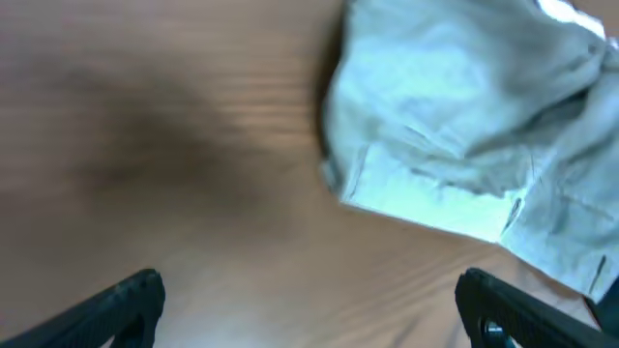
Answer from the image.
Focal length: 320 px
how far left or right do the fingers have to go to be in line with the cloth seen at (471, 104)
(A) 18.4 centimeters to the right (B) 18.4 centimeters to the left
A
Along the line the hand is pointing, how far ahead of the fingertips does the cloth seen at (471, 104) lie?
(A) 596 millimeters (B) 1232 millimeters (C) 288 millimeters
C
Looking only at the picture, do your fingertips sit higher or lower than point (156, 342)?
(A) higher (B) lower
A
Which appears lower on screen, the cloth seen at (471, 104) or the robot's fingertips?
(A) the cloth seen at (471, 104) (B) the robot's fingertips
B
